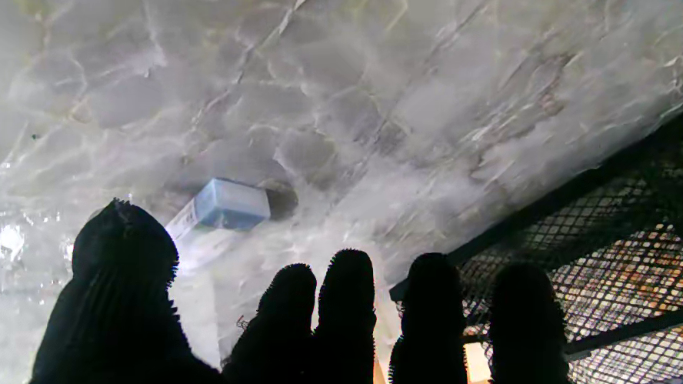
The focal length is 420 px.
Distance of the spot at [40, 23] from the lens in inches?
Approximately 3.0 inches.

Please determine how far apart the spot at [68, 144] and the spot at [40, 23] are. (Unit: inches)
Approximately 1.3 inches.

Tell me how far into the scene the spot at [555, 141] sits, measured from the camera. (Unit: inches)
Approximately 6.3 inches.

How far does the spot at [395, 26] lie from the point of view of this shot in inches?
Approximately 3.8 inches.

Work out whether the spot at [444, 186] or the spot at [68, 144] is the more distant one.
The spot at [444, 186].

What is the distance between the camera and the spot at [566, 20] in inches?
Approximately 4.3 inches.

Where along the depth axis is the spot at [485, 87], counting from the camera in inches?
Approximately 4.8 inches.

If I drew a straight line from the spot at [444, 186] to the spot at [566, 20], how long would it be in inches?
Approximately 2.9 inches.

